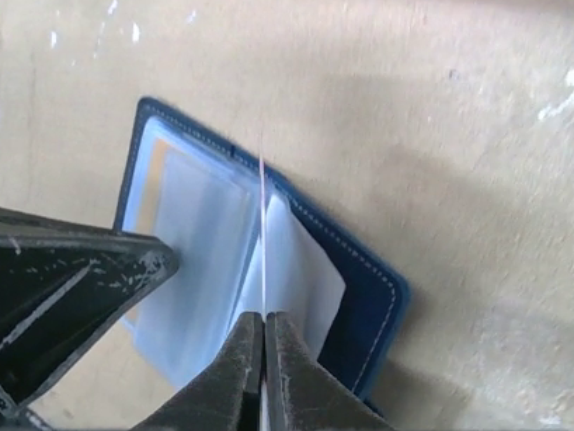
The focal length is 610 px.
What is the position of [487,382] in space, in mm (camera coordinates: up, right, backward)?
(-49, 58, -176)

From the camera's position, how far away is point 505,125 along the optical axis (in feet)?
0.553

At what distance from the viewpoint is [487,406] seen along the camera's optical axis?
0.176 metres

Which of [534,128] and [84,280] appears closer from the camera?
[534,128]

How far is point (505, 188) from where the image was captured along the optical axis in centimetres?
16.9

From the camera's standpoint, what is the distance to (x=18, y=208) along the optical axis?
1.178 feet

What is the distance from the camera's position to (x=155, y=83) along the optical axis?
266 millimetres

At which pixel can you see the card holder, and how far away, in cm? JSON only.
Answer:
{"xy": [371, 301], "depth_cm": 19.3}

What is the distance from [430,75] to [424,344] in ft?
0.266

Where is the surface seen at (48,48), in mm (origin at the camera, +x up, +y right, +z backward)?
(87, -125, -321)

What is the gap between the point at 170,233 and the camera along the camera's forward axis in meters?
0.249

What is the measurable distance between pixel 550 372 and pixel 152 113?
0.182 meters

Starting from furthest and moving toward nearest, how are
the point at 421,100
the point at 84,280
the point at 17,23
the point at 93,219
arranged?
the point at 17,23 → the point at 93,219 → the point at 84,280 → the point at 421,100

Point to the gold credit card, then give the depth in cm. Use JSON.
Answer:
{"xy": [263, 204], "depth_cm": 21.9}

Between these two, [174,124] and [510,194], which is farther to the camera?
[174,124]

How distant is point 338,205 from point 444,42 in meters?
0.060

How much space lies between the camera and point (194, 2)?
0.806ft

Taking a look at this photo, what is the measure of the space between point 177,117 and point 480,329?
0.147 metres

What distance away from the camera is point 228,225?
0.750 feet
